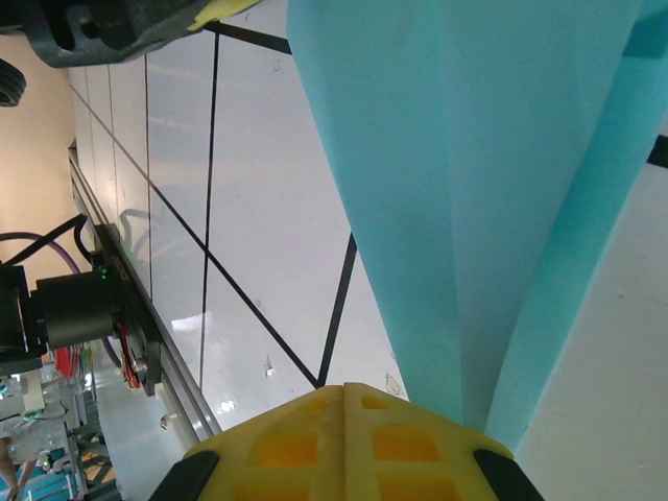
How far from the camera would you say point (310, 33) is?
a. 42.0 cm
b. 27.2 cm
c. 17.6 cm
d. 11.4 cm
d
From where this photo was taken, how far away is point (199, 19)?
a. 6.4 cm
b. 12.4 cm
a
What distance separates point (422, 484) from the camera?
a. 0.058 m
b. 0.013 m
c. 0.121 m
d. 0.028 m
a
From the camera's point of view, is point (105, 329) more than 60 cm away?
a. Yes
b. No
b
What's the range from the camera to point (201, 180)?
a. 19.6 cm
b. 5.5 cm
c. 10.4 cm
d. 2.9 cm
a
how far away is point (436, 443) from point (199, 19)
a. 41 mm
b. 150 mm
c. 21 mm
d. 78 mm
d
